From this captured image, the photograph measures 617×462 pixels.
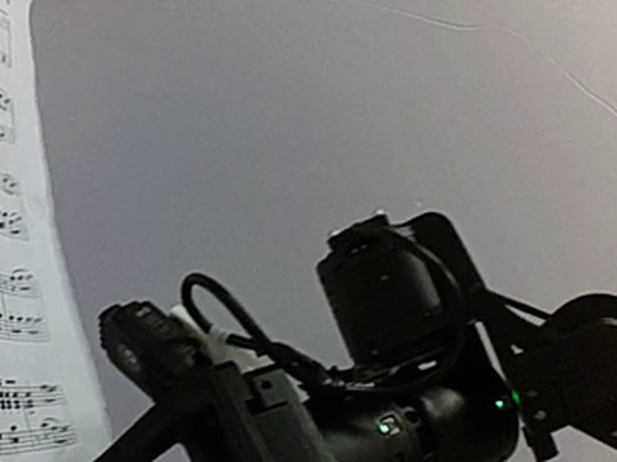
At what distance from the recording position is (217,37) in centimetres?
52.4

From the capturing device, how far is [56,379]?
0.217m

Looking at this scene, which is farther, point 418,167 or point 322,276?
point 418,167

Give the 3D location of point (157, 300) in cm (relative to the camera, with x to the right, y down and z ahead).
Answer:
(-11.8, 5.4, 48.4)

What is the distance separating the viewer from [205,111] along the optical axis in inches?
20.13

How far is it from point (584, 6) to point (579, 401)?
37.5cm

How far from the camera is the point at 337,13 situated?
50.9 centimetres

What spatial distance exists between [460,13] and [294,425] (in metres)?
0.400

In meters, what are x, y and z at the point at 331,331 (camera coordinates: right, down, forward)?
(0.017, 0.073, 0.456)

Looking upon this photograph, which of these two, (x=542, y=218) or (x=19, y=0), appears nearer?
(x=19, y=0)

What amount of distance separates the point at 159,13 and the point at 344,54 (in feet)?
0.581

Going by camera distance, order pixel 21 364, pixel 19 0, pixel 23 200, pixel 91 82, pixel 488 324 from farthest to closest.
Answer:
pixel 91 82 → pixel 19 0 → pixel 488 324 → pixel 23 200 → pixel 21 364

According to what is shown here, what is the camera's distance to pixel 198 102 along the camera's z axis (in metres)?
0.514

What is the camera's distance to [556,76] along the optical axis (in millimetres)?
466

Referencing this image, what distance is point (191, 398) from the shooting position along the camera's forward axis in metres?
0.197

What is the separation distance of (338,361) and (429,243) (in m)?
0.196

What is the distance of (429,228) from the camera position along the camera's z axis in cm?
28.1

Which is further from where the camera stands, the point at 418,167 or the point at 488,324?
the point at 418,167

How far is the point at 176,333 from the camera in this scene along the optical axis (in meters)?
0.256

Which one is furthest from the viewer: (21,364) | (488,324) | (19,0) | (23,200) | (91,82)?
(91,82)

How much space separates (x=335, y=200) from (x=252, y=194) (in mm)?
66

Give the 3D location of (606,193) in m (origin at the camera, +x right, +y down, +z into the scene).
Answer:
(0.226, -0.031, 0.442)

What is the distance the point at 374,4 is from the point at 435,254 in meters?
0.309
